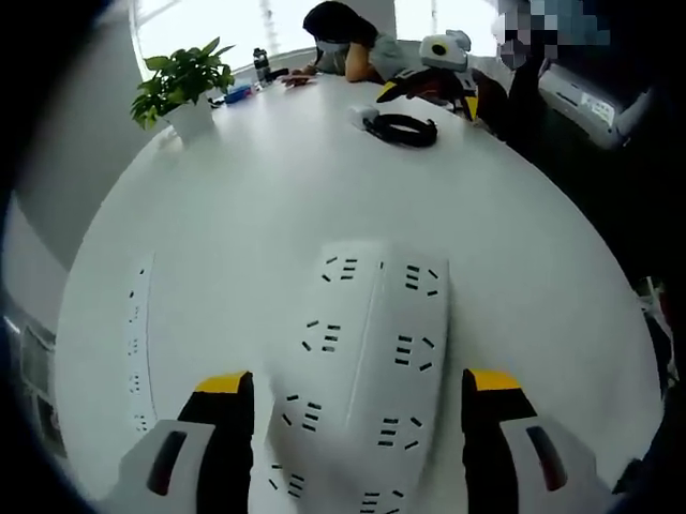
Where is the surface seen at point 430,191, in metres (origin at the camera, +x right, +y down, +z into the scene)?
(0.083, -0.084, 0.225)

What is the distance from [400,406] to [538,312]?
0.476 ft

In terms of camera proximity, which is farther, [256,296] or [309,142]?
[309,142]

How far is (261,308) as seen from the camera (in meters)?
0.169

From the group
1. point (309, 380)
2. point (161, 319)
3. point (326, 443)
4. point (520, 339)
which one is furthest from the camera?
point (161, 319)

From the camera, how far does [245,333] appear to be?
0.159m

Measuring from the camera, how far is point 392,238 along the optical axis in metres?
0.194

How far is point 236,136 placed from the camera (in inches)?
15.19

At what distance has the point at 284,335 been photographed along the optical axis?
156 millimetres

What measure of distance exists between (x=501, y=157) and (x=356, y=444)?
1.265 ft

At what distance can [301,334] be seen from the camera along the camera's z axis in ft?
0.414

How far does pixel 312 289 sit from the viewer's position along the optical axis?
142 millimetres

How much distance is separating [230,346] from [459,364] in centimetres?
17.1

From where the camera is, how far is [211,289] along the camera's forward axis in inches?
7.19

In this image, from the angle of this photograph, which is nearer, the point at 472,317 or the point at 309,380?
the point at 309,380

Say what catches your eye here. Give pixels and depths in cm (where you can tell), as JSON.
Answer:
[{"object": "white charger", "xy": [364, 111], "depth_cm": 28.4}, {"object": "white power strip", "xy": [370, 364], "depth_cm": 11.0}, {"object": "white desk", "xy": [268, 203], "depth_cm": 23.6}, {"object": "person", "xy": [348, 41]}, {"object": "potted plant", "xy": [180, 88]}, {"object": "coiled black cable", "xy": [401, 129]}]

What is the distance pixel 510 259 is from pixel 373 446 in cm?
18.6

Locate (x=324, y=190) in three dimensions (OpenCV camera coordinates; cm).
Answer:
(-3.2, -8.7, 23.8)
